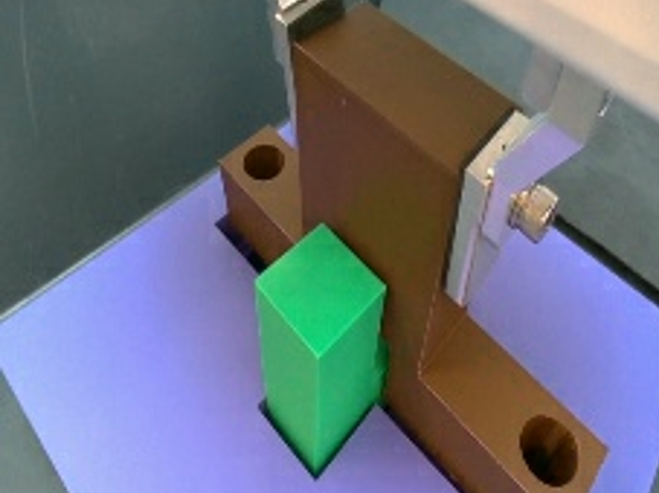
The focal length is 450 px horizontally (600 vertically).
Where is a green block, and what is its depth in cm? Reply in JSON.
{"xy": [323, 358], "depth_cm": 13.2}
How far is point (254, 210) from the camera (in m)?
0.200
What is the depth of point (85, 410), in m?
0.173
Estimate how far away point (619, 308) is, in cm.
22.6
